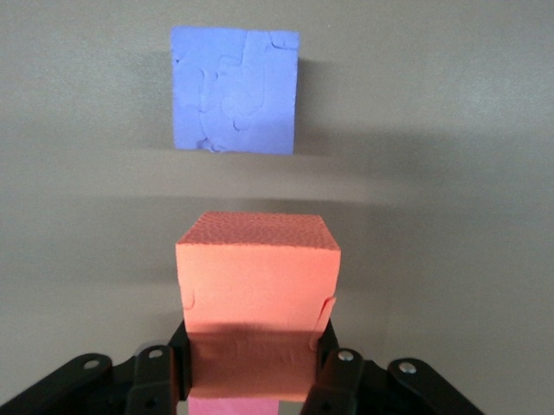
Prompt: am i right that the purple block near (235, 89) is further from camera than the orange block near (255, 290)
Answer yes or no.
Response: Yes

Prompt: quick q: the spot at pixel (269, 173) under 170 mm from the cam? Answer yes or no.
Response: No

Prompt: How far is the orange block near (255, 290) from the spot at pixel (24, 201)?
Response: 213 mm

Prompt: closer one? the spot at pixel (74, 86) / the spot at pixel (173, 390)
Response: The spot at pixel (173, 390)

